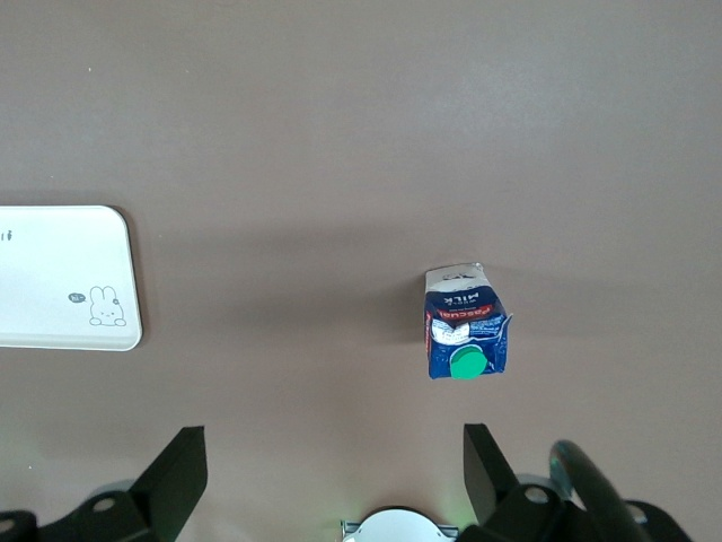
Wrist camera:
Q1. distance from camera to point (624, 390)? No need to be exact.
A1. Roughly 60 cm.

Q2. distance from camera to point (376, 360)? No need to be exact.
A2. Roughly 63 cm.

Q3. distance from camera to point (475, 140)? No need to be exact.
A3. Roughly 54 cm.

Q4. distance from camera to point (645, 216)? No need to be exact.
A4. Roughly 54 cm.

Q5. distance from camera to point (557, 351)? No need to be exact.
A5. Roughly 59 cm.

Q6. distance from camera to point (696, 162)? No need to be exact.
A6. Roughly 51 cm.

